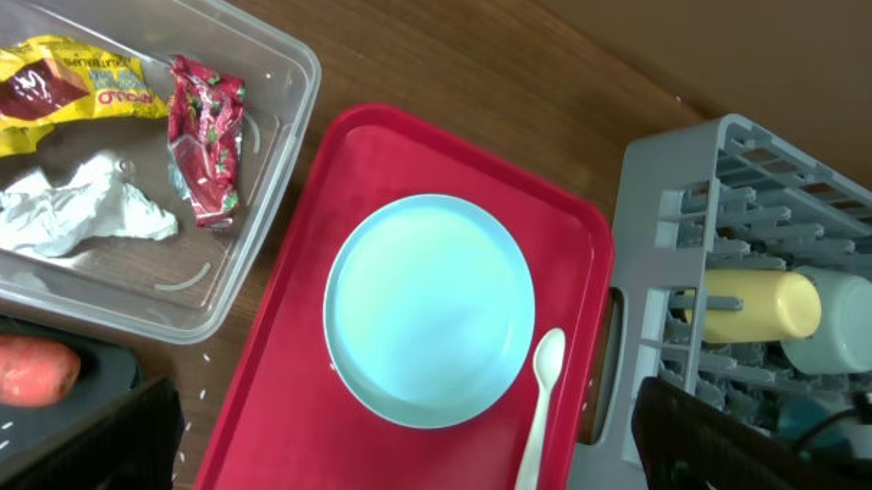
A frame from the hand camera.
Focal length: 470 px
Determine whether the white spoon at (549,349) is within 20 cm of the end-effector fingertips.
no

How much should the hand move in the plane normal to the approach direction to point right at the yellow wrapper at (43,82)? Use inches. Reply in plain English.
The in-plane displacement from the gripper axis to the yellow wrapper at (43,82) amounts to 8.4 in to the left and 1.3 in up.

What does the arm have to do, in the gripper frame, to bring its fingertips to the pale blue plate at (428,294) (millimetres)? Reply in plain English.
Using the gripper's own axes, the move from the fingertips to the pale blue plate at (428,294) is 15 mm to the right, 145 mm down and 261 mm forward.

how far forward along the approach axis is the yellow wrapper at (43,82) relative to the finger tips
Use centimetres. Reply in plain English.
Depth-wise, along the approach, the yellow wrapper at (43,82) lies in front of the fingers by 20.9 cm.

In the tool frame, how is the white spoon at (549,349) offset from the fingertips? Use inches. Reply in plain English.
In the gripper's frame, the offset from the fingertips to the white spoon at (549,349) is 5.0 in to the right, 8.1 in down and 10.4 in forward.

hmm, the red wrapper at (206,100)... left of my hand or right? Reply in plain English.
In this image, the red wrapper at (206,100) sits on the gripper's left.

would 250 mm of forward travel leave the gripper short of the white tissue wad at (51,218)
no

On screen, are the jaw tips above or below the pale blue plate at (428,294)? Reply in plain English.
The jaw tips appear below the pale blue plate at (428,294) in the image.

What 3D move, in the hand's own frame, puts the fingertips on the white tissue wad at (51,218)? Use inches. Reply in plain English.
In the gripper's own frame, the offset from the fingertips to the white tissue wad at (51,218) is 9.0 in to the left, 1.8 in down and 7.7 in forward.

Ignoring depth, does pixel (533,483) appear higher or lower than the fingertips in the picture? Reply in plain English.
Pixel (533,483) is lower in the picture.

